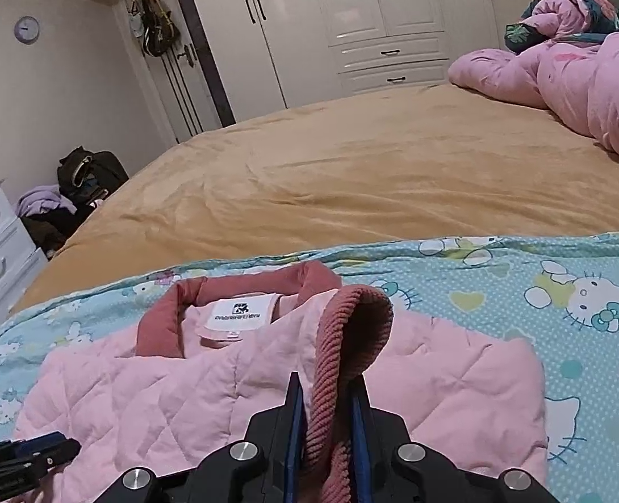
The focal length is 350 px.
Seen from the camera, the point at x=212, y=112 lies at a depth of 2.69 m.
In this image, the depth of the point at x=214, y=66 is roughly 2.27 m.
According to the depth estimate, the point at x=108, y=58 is 2.40 m from the camera.
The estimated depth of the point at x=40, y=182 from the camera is 1.73 m.
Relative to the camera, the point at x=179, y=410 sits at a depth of 0.20 m.
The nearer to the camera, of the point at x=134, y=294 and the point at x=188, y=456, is the point at x=188, y=456.
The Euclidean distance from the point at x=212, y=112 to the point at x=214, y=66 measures 0.48 m.
